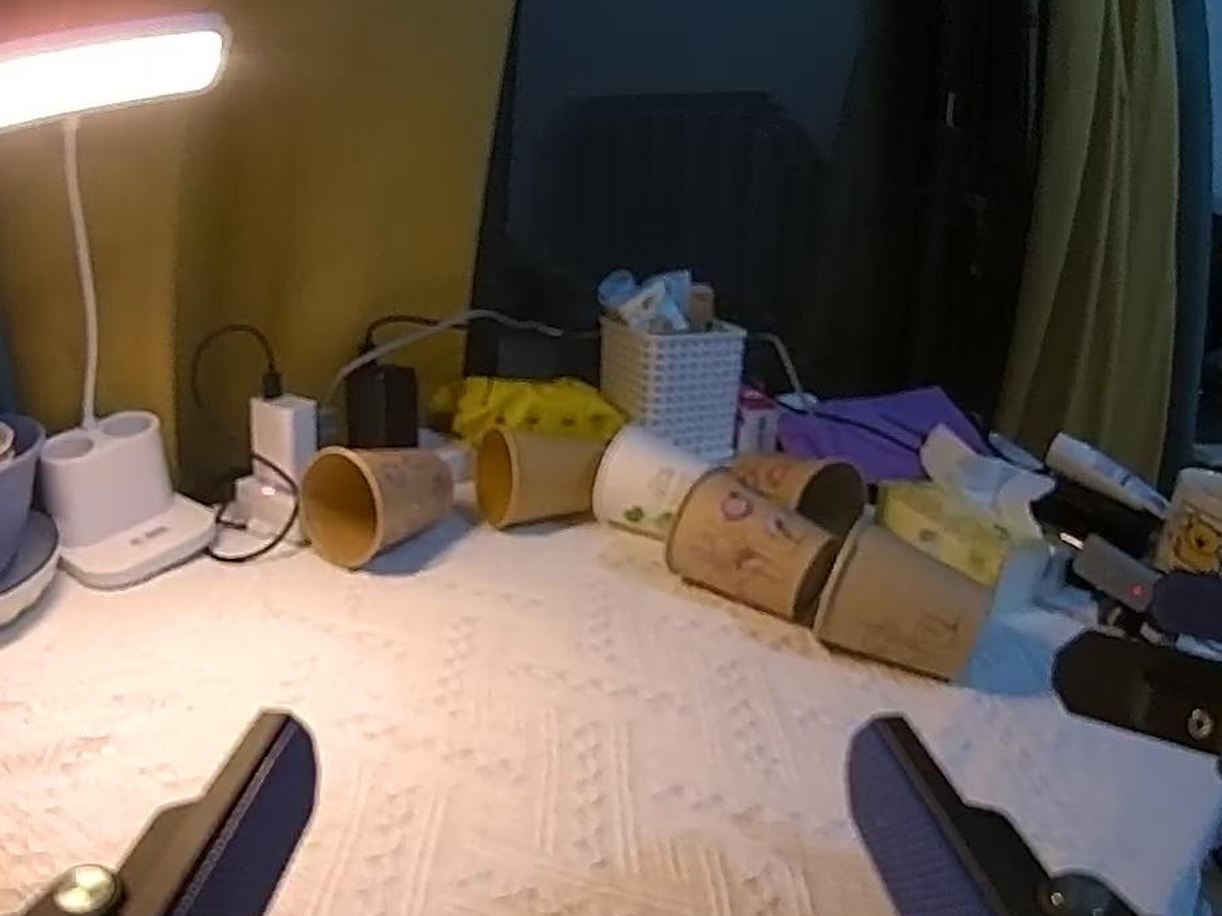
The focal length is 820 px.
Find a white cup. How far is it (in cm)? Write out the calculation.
Pixel: (643, 479)
Edges: (620, 528), (669, 440)
Apparent size = √((669 − 620)² + (528 − 440)²) = 101 px
Physical size ≈ 6.7 cm
Depth = focal length × physical size / apparent size = 820 × 6.7 / 101 = 54.4 cm
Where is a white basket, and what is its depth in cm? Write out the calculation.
Pixel: (681, 383)
Edges: (602, 386), (738, 392)
Apparent size = √((738 − 602)² + (392 − 386)²) = 136 px
Physical size ≈ 11.8 cm
Depth = focal length × physical size / apparent size = 820 × 11.8 / 136 = 71.1 cm
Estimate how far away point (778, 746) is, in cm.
35.7
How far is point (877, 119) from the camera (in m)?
1.15
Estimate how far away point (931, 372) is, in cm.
121.3
